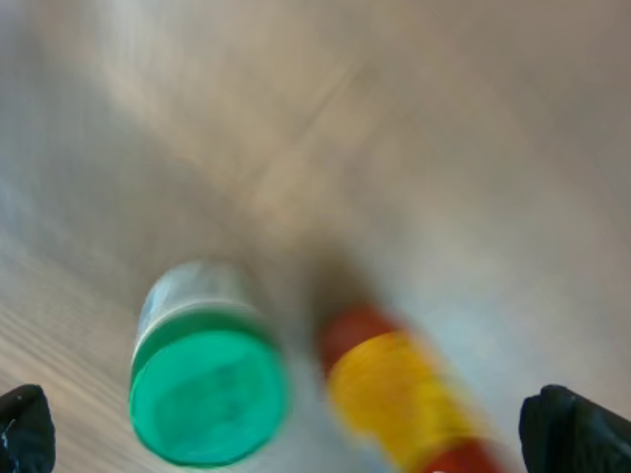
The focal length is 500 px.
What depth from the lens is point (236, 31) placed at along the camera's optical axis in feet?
0.84

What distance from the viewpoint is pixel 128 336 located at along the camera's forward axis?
279 millimetres

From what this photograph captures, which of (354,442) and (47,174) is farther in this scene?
(354,442)

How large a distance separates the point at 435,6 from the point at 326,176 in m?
0.11

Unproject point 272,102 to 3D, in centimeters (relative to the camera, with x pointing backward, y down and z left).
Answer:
(-26.9, -7.2, 2.4)

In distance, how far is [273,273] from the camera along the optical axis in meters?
0.29

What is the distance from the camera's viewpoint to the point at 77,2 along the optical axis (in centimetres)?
23.4

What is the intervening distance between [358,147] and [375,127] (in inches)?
0.59

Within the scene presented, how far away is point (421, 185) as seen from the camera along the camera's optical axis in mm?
304

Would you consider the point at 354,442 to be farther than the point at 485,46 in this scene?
Yes

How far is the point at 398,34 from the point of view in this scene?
278 mm

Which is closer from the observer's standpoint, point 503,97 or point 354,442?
point 503,97

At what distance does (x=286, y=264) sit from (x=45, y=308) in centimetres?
13.4

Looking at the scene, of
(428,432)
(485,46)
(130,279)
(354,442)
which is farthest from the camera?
(354,442)

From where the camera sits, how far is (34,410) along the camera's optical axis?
88 mm

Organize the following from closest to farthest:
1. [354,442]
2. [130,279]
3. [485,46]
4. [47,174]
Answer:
[47,174], [130,279], [485,46], [354,442]

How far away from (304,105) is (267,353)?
0.451 ft

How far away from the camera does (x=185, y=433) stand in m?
0.21

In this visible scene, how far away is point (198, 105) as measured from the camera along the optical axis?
0.26 meters

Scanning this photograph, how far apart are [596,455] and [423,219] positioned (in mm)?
236

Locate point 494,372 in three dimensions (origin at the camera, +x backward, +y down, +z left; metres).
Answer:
(-0.352, 0.094, -0.124)

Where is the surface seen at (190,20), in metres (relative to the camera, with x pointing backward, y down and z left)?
(-0.249, -0.109, 0.063)

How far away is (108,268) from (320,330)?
129 millimetres
